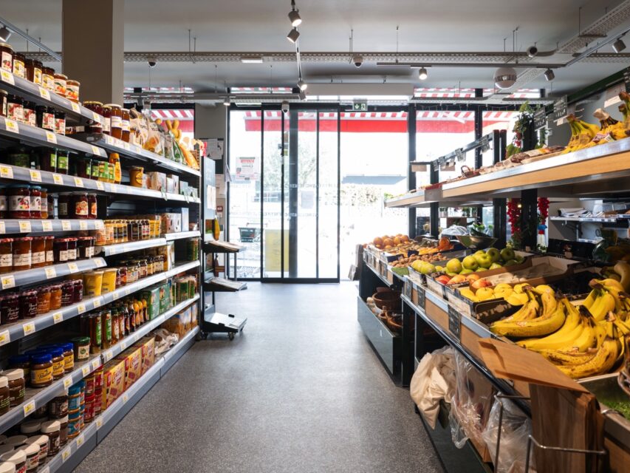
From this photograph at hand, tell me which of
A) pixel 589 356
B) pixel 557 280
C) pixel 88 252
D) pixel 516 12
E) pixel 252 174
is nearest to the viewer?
pixel 589 356

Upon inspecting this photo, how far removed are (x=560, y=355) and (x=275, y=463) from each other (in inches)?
68.0

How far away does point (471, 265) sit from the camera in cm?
278

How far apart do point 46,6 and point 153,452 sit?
19.6 ft

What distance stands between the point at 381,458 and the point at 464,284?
1.08 metres

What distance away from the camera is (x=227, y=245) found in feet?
16.9

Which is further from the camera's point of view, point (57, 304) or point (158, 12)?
point (158, 12)

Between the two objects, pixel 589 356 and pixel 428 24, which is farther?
pixel 428 24

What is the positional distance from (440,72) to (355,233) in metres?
4.01

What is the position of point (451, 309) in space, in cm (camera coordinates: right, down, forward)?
(67, 35, 210)

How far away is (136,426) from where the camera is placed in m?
2.88

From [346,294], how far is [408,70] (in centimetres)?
418

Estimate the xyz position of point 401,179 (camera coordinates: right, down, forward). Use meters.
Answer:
(2.02, -1.33, 10.05)

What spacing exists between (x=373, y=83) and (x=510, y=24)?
2311 millimetres

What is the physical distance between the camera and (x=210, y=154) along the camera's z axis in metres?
9.16

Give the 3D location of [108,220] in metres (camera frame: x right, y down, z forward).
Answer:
(-1.43, -0.11, 3.05)

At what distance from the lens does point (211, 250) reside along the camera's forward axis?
517 centimetres

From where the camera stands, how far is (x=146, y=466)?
2.38 m

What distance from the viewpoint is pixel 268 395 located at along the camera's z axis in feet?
11.0

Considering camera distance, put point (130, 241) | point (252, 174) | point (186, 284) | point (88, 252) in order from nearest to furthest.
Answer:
point (88, 252), point (130, 241), point (186, 284), point (252, 174)

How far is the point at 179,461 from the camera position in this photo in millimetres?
2429

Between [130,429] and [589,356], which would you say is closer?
[589,356]

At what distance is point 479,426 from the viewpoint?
76.2 inches
